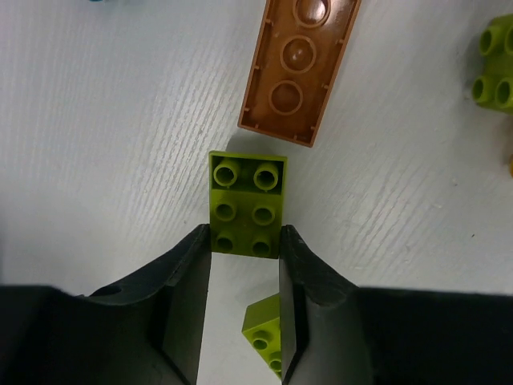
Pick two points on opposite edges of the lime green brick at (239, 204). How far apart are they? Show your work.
Actual span ≈ 3.0 cm
Endpoints: (210, 202), (282, 207)
Span in pixels = √((282 − 210)² + (207 − 202)²) = 72 px
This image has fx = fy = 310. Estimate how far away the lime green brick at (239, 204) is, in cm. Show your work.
Distance = focal length × actual span / span in pixels = 310 × 3.0 / 72 = 12.9 cm
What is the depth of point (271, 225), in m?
0.13
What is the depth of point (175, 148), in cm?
14.5
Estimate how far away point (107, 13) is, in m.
0.13
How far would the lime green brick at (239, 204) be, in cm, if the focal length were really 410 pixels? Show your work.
Distance = focal length × actual span / span in pixels = 410 × 3.0 / 72 = 17.1 cm
